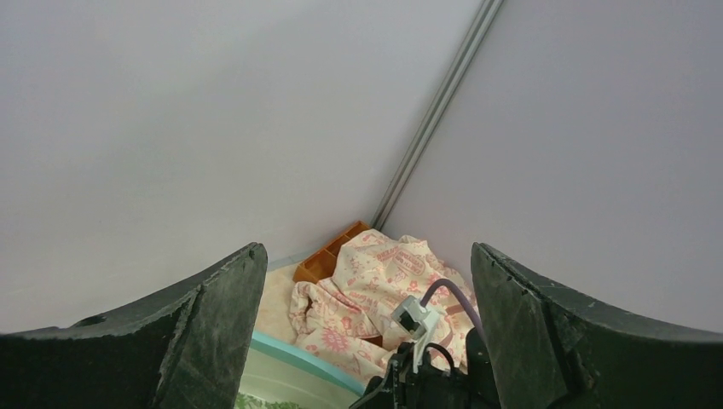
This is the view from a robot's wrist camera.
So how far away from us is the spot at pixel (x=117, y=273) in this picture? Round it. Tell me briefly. That's 58 centimeters.
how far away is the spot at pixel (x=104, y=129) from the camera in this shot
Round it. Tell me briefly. 44 centimeters from the camera.
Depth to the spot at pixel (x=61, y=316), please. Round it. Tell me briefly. The spot at pixel (x=61, y=316) sits about 56 centimeters away.
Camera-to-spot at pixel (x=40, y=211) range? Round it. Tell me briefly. Around 45 centimeters.
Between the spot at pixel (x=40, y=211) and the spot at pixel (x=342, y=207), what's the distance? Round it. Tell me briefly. Estimated: 57 centimeters.
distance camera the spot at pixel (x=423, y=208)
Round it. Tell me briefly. The camera is 97 centimeters from the spot at pixel (x=423, y=208).
